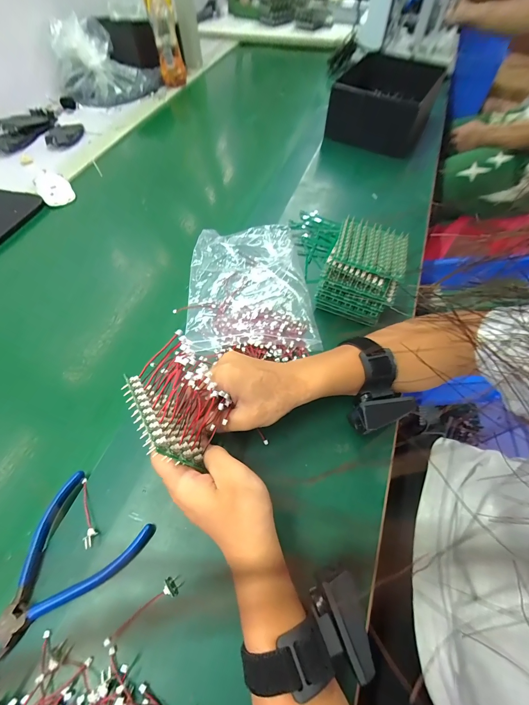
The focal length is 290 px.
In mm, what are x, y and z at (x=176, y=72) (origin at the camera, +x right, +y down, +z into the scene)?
(-246, -769, 900)

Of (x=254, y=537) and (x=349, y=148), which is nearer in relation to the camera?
(x=254, y=537)

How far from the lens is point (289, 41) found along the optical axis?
4.350 feet

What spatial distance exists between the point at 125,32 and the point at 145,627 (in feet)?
4.079

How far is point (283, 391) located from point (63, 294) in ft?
1.941

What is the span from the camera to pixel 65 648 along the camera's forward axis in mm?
208

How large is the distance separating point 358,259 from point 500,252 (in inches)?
41.88

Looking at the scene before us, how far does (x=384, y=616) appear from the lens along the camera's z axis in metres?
0.348

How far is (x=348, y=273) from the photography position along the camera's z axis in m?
0.364

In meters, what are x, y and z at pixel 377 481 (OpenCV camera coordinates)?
(0.117, 0.136, 0.282)

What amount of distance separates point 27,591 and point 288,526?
0.230 meters

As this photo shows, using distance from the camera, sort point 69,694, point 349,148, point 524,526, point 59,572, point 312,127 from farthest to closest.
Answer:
1. point 312,127
2. point 349,148
3. point 524,526
4. point 59,572
5. point 69,694

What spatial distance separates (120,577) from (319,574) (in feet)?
0.579

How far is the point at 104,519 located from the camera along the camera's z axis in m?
0.267

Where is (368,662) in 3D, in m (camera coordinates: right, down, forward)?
(0.076, 0.227, 0.185)

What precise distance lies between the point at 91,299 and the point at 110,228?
15.8 cm

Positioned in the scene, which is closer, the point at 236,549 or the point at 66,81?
the point at 236,549

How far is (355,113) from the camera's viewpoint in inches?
28.36

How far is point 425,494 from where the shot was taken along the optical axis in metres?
0.411

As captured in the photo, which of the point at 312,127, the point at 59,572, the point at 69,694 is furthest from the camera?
the point at 312,127

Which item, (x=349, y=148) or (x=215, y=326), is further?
(x=349, y=148)

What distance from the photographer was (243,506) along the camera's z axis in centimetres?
20.5

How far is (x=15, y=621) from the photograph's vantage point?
0.209 m
